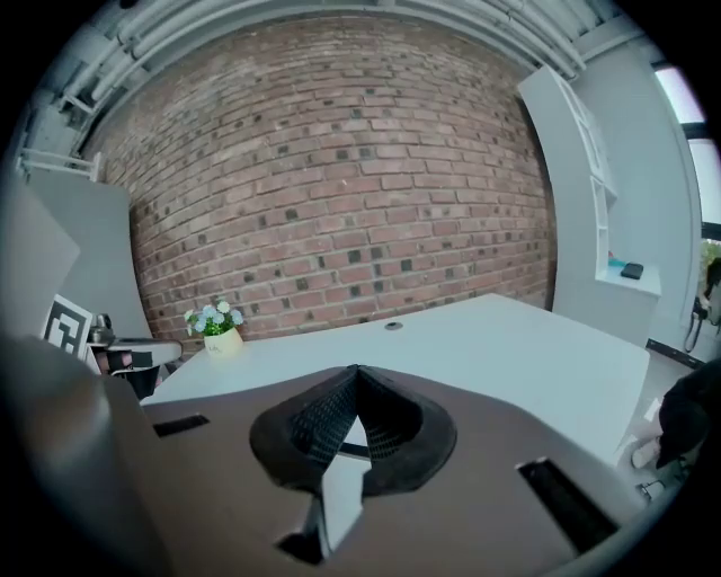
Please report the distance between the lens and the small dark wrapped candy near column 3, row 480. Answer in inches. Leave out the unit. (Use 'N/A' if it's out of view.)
N/A
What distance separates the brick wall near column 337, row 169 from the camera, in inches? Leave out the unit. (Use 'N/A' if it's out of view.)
20
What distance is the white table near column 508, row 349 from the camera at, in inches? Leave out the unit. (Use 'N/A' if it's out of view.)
12
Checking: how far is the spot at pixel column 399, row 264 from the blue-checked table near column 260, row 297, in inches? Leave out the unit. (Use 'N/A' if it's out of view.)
N/A
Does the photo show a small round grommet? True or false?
True
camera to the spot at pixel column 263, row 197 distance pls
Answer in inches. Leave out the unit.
19
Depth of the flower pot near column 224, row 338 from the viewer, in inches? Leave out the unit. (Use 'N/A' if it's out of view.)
17
